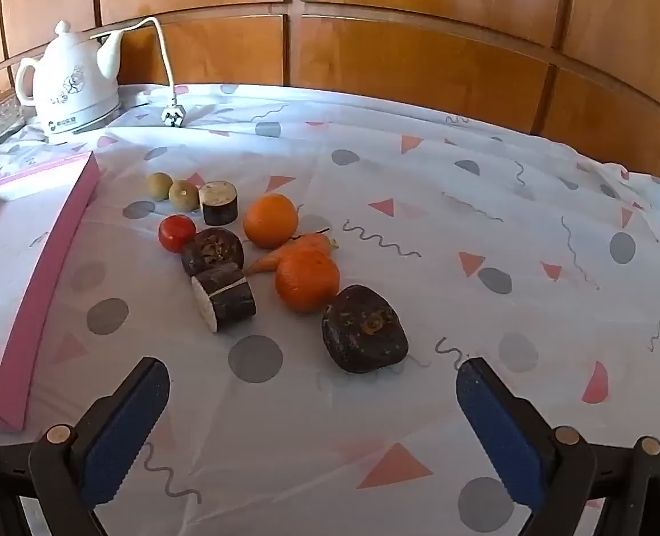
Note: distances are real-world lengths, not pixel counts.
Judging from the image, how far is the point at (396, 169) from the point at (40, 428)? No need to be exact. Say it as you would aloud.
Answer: Thirty-seven centimetres.
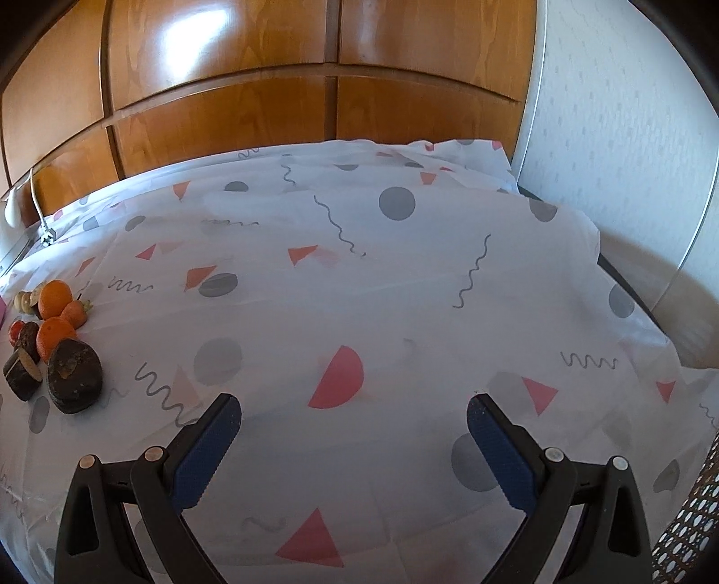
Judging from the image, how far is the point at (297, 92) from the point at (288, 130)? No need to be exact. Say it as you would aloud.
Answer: Seven centimetres.
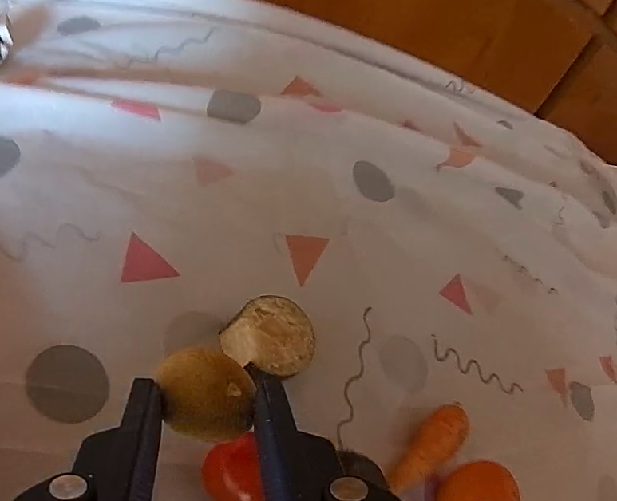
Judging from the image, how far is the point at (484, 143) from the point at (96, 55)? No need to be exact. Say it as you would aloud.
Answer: Thirty-two centimetres.
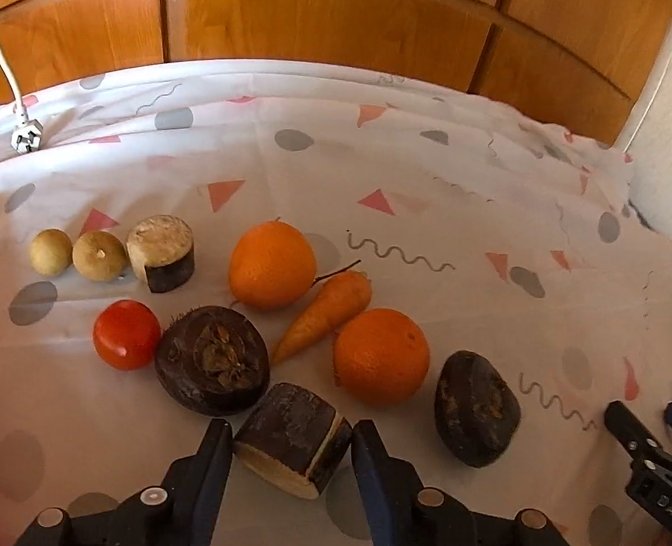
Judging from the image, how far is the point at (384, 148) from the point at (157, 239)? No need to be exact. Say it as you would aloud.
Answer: Twenty-one centimetres.
